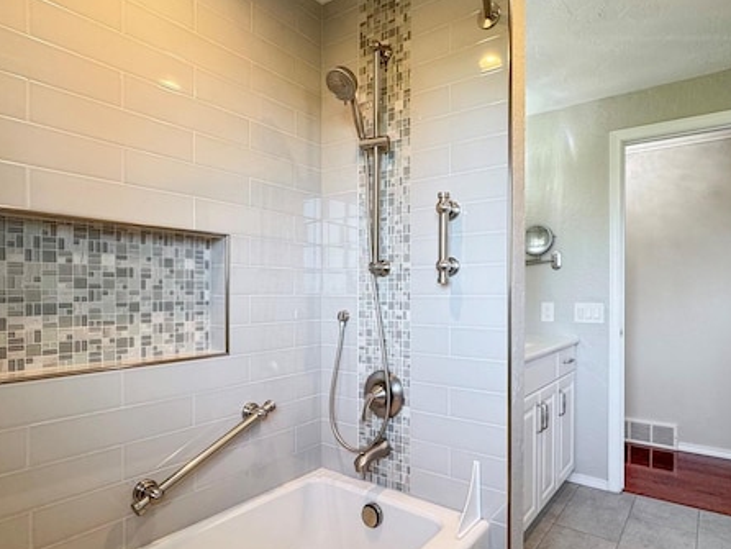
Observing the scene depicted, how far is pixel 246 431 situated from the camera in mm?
1567

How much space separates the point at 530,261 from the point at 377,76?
5.73ft

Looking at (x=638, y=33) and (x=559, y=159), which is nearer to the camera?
(x=638, y=33)

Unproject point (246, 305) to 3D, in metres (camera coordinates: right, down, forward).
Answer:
(-0.43, 0.12, 1.60)

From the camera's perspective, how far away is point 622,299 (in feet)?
8.46

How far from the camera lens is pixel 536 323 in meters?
2.86

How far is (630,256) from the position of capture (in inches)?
138

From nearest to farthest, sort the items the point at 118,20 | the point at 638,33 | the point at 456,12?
1. the point at 118,20
2. the point at 456,12
3. the point at 638,33

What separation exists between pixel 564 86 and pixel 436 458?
230 centimetres

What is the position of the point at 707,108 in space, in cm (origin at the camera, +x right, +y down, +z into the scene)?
(191, -91, 238)

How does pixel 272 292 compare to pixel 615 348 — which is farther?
pixel 615 348

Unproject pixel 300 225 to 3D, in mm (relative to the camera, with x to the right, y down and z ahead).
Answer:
(-259, -194, 1792)

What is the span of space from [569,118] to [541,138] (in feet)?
0.66

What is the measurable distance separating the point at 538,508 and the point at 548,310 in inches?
48.4

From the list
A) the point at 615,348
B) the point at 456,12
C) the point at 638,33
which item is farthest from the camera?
the point at 615,348

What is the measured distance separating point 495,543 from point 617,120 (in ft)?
8.21

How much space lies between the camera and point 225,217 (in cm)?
153

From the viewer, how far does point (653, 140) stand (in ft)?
8.36

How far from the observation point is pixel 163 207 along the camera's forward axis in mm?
1369

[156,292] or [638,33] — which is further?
[638,33]

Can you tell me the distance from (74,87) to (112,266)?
19.4 inches

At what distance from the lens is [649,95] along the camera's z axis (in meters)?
2.56

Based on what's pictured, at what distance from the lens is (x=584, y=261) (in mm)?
2683
